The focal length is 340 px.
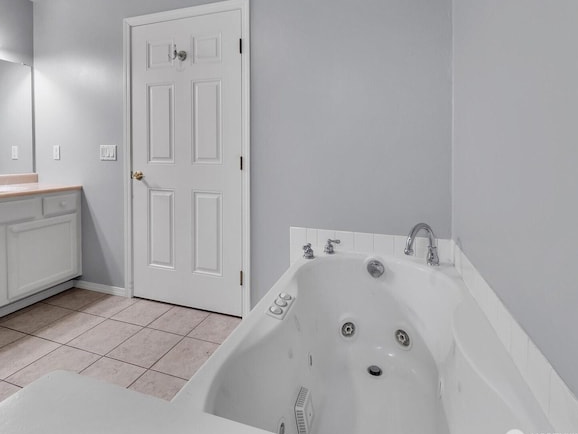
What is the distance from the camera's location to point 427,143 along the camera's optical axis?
1812 mm

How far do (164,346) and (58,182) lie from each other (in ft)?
5.87

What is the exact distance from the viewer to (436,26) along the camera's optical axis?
1742 mm

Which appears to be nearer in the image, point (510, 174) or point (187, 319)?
point (510, 174)

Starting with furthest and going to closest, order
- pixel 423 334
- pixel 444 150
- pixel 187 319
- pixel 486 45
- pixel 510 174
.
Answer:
pixel 187 319
pixel 444 150
pixel 423 334
pixel 486 45
pixel 510 174

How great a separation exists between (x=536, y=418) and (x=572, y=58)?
694mm

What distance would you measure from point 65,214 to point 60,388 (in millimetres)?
2412

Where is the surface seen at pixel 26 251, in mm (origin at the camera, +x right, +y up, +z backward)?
(-1837, -241, -2347)

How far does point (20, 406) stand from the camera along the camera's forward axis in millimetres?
584

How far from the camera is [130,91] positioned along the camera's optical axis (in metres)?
2.46

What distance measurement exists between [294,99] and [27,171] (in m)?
2.37

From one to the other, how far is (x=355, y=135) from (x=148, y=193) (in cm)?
156

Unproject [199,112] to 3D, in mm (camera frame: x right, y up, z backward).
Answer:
(-609, 712, -2283)

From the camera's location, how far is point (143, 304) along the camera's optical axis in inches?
98.5

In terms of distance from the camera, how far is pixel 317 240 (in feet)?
6.76

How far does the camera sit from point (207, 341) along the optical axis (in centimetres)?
201

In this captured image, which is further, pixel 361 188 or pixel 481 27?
pixel 361 188

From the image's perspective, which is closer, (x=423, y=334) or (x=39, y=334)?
(x=423, y=334)

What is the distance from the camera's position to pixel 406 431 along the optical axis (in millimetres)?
1173

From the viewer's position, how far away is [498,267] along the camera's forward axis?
1.04m

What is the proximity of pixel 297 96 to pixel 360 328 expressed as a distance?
1366mm

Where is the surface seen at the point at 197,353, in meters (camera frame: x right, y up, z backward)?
(-0.51, -0.77, -1.89)

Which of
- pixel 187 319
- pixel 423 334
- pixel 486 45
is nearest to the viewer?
pixel 486 45
